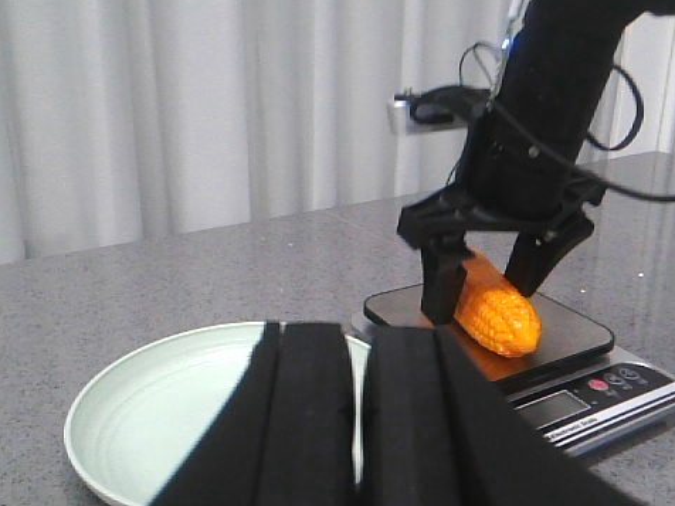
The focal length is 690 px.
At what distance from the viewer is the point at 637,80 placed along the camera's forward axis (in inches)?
44.64

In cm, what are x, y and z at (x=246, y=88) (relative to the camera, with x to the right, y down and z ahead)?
(-10.2, -18.4, 77.2)

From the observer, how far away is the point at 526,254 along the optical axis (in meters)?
0.447

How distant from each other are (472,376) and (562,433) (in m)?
0.331

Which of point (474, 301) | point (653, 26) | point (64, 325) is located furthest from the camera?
point (653, 26)

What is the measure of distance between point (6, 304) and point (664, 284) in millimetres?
594

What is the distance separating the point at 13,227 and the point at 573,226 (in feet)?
1.771

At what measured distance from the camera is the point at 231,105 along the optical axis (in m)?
0.762

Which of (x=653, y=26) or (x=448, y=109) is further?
(x=653, y=26)

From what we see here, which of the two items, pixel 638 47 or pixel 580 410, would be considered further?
pixel 638 47

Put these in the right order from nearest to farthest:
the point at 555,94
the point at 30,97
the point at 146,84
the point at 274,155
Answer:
the point at 555,94 < the point at 30,97 < the point at 146,84 < the point at 274,155

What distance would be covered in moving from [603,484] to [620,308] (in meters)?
0.575

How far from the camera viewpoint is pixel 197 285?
653 millimetres

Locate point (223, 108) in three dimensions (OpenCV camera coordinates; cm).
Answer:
(-12.5, -15.8, 75.7)

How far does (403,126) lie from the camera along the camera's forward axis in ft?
1.295

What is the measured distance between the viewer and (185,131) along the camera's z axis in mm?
749

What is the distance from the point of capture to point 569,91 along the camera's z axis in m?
0.353

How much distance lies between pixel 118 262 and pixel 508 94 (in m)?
0.471

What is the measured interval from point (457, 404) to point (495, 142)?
306 millimetres

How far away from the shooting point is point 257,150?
81.2cm

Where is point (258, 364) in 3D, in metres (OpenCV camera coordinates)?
(-0.011, 0.016, 0.102)

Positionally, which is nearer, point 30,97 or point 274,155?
point 30,97

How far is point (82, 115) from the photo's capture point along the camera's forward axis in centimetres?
68.3
